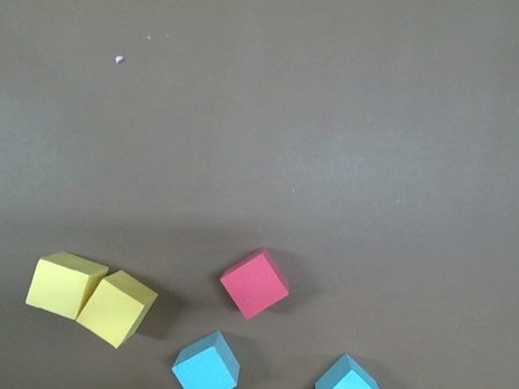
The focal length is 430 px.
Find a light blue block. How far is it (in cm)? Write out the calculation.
Pixel: (206, 368)
Opposite edges: (181, 384), (233, 353)
Apparent size = √((233 - 181)² + (384 - 353)²) = 61 px
Physical size ≈ 7.4 cm
Distance from the camera = focal length × physical size / apparent size = 430 × 7.4 / 61 = 52.2 cm
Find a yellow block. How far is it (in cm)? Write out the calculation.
Pixel: (64, 282)
Opposite edges: (33, 273), (91, 293)
Apparent size = √((91 - 33)² + (293 - 273)²) = 61 px
Physical size ≈ 6.9 cm
Distance from the camera = focal length × physical size / apparent size = 430 × 6.9 / 61 = 48.6 cm
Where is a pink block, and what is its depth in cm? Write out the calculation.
Pixel: (255, 282)
Opposite edges: (232, 297), (279, 269)
Apparent size = √((279 - 232)² + (297 - 269)²) = 55 px
Physical size ≈ 6.6 cm
Distance from the camera = focal length × physical size / apparent size = 430 × 6.6 / 55 = 51.6 cm
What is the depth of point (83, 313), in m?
0.512
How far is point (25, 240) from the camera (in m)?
0.561
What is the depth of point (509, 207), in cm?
56.7
